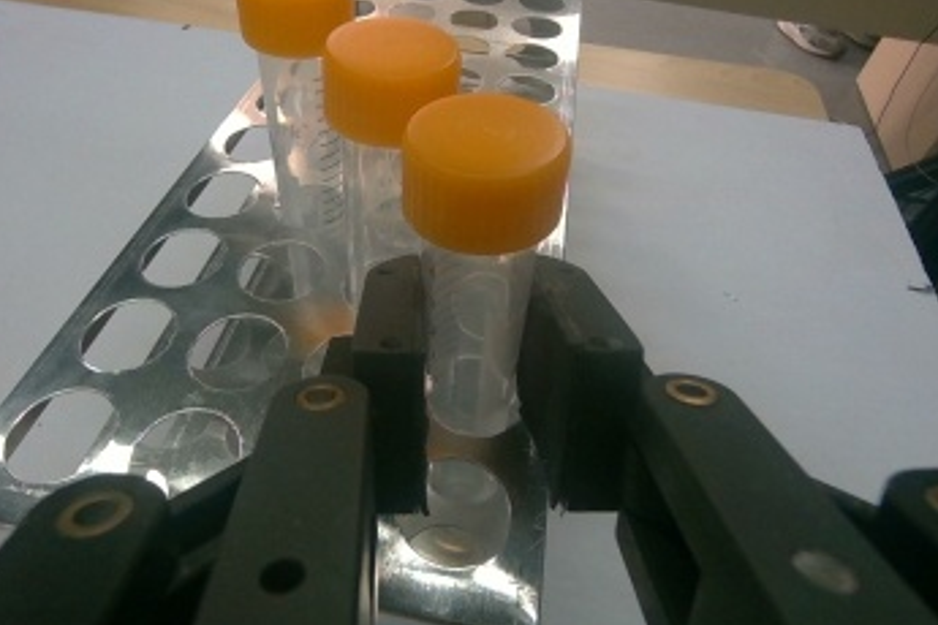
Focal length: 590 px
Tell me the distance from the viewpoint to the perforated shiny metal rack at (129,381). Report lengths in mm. 112
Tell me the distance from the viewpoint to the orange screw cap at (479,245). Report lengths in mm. 66
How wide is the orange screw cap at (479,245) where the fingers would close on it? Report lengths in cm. 1.8
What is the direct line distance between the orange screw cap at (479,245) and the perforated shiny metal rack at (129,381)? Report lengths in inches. 3.2
